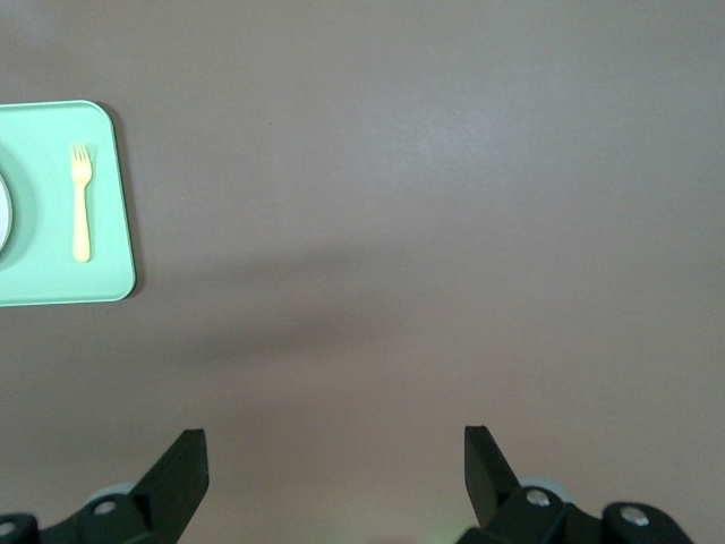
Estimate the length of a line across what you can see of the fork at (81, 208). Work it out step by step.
Physical size ~ 15.7 cm
Opposite edges: (81, 145), (81, 262)
Size in the image = 262 - 145 = 117 px
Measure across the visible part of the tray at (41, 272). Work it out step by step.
Physical size ~ 26.9 cm
Opposite edges: (59, 102), (68, 302)
Size in the image = sqrt((68 - 59)**2 + (302 - 102)**2) = 200 px
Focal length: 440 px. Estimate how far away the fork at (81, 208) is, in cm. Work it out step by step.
Distance from the camera = focal length * physical size / size in the image = 440 * 15.7 / 117 = 59.0 cm
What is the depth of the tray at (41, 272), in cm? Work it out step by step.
Distance from the camera = focal length * physical size / size in the image = 440 * 26.9 / 200 = 59.2 cm
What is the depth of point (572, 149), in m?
0.562
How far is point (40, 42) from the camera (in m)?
0.556
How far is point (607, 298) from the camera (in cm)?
59.8
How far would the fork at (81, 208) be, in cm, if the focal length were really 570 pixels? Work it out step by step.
Distance from the camera = focal length * physical size / size in the image = 570 * 15.7 / 117 = 76.5 cm
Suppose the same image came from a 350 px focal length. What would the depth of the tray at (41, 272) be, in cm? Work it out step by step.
Distance from the camera = focal length * physical size / size in the image = 350 * 26.9 / 200 = 47.1 cm
